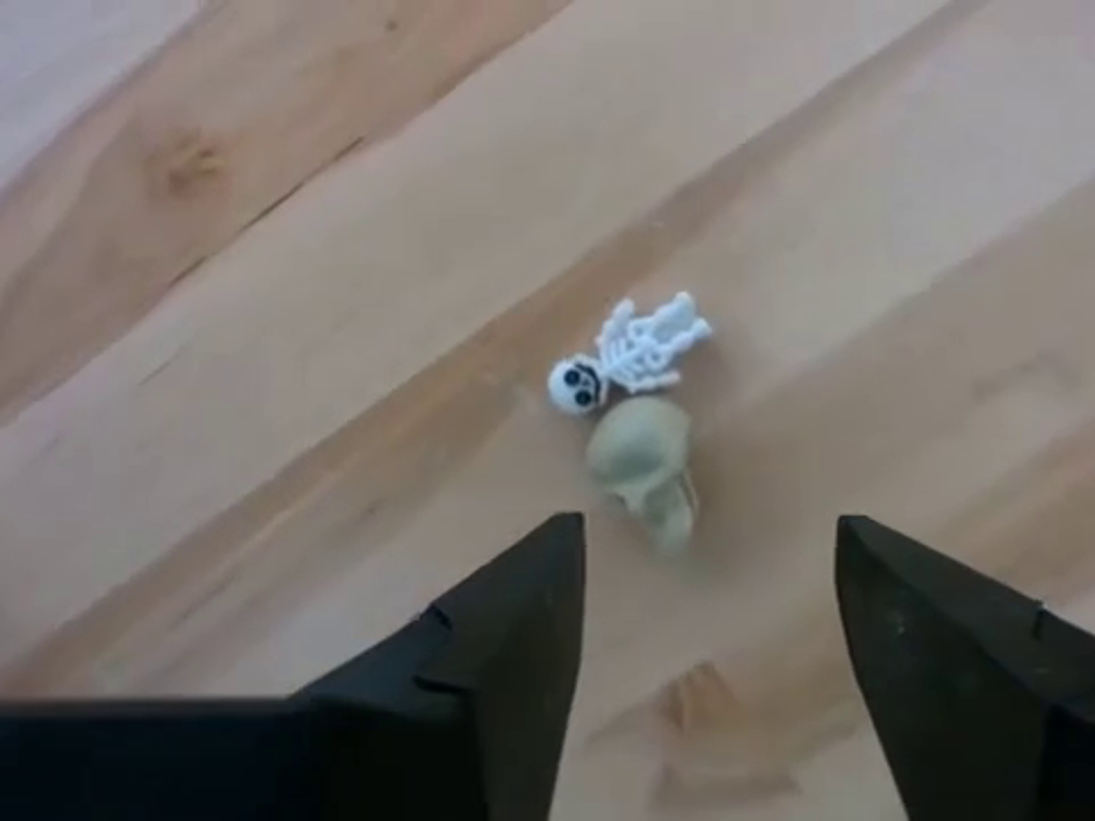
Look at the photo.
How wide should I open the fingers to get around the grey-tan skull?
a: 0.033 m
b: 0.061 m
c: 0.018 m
c: 0.018 m
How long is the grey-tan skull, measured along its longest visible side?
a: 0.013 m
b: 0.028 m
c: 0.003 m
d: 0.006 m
b: 0.028 m
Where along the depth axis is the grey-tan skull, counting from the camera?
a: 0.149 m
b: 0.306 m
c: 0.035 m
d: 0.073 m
a: 0.149 m
